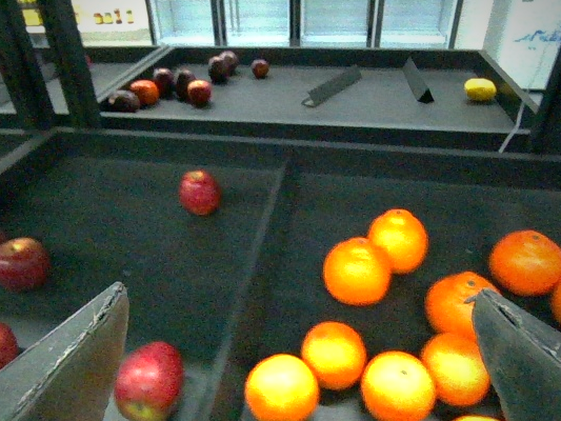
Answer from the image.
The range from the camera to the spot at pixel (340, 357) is 499 mm.
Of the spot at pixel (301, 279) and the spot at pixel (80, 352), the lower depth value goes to the spot at pixel (80, 352).
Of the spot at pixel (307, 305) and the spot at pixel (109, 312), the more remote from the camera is the spot at pixel (307, 305).
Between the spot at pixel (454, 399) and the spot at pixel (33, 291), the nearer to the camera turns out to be the spot at pixel (454, 399).
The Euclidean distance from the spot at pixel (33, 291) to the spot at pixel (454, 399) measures 635 mm.
